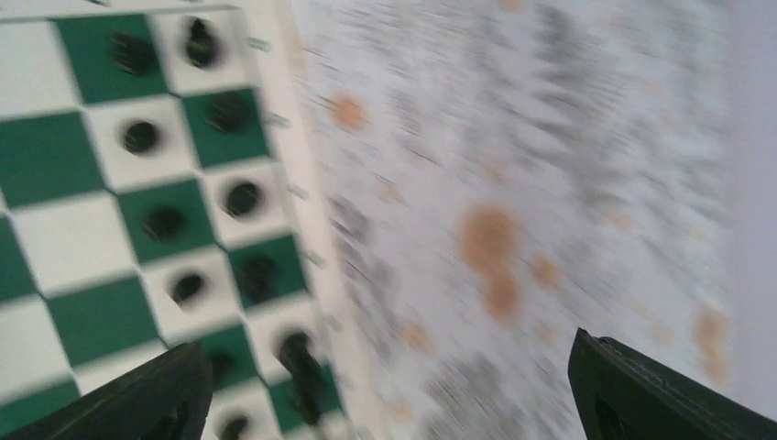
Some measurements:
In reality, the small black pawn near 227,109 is 0.019 metres wide.
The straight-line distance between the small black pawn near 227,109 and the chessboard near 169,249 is 0.072 metres.
